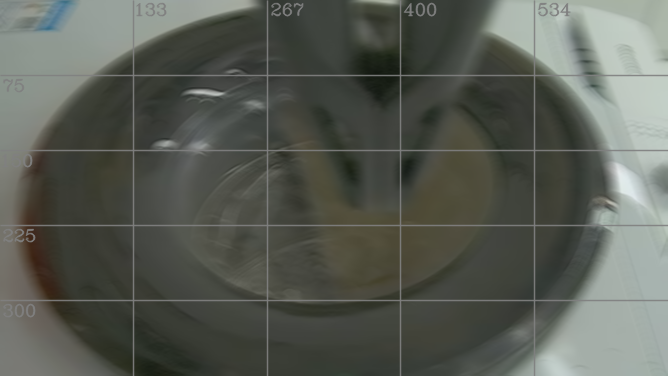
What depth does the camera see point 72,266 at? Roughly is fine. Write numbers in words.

four hundred twenty-six millimetres

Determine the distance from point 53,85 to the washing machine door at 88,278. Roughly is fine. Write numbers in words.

three hundred eleven millimetres

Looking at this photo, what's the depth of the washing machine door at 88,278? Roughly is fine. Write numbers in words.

four hundred nineteen millimetres

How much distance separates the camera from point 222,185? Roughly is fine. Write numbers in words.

five hundred eighty-five millimetres

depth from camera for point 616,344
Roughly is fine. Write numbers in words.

three hundred ninety-six millimetres

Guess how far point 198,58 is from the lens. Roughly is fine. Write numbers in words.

six hundred fifteen millimetres

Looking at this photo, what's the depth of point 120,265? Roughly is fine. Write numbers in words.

four hundred thirty-three millimetres

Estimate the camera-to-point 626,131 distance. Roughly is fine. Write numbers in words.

five hundred sixty millimetres

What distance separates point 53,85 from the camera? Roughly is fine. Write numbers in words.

six hundred forty-seven millimetres

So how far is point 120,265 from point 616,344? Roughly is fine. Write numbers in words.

three hundred sixty-three millimetres

